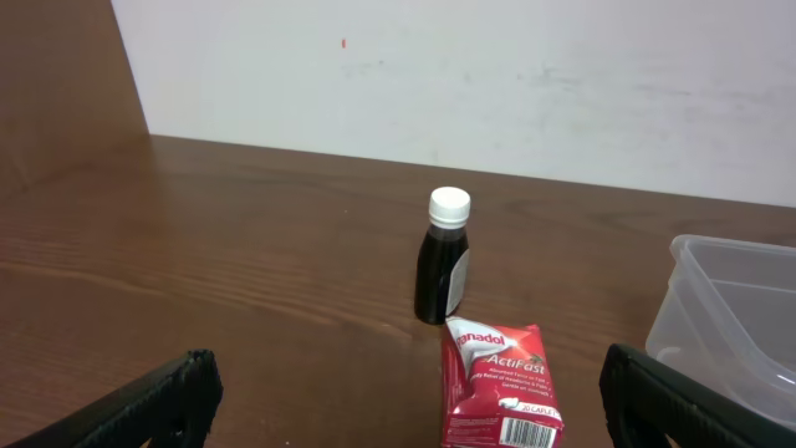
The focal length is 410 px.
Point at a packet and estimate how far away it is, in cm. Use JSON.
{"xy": [499, 396], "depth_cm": 23.9}
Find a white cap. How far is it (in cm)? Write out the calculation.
Pixel: (449, 205)
Edges: (449, 187), (449, 228)
Apparent size = 228 - 187 = 41 px
True size ≈ 3.1 cm
Depth = focal length · true size / apparent size = 410 · 3.1 / 41 = 31.0 cm
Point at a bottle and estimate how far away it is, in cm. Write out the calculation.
Pixel: (443, 256)
Edges: (419, 251), (468, 260)
Apparent size = √((468 - 419)² + (260 - 251)²) = 50 px
True size ≈ 3.9 cm
Depth = focal length · true size / apparent size = 410 · 3.9 / 50 = 32.0 cm
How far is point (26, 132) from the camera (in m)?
0.512
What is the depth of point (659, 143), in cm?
54.7
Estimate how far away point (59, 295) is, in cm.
35.1
